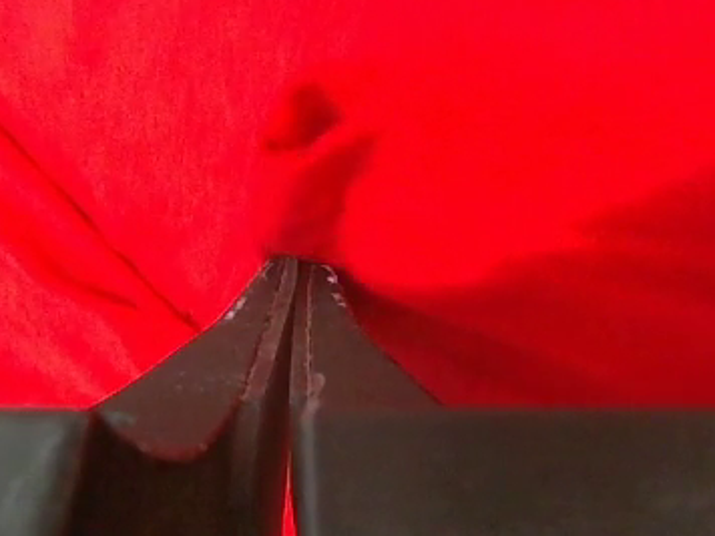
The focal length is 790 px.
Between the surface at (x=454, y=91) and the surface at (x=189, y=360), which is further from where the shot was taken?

the surface at (x=454, y=91)

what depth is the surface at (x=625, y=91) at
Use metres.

roughly 0.112 m

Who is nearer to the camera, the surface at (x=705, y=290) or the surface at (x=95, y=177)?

the surface at (x=705, y=290)

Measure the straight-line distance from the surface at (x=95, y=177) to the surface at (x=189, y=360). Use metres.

roughly 0.108 m

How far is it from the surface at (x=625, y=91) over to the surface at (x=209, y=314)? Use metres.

roughly 0.101 m

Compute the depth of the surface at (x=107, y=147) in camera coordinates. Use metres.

roughly 0.184 m

